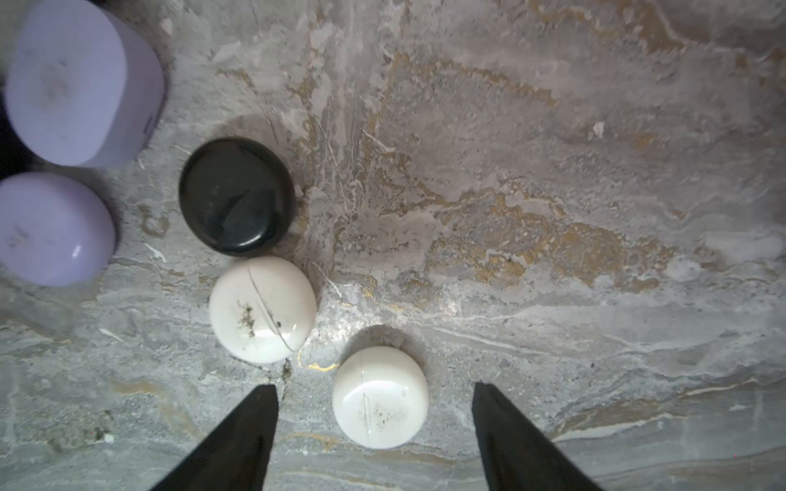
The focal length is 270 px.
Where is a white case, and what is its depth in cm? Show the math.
Location: (379, 397)
Endpoints: (331, 397), (428, 397)
Apparent size = 428 - 331 = 97 px
Real size ≈ 4.8 cm
Distance from the camera = focal length * real size / apparent size = 270 * 4.8 / 97 = 13.4 cm
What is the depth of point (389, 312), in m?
0.144
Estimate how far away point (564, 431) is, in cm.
15.5
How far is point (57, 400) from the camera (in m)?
0.159
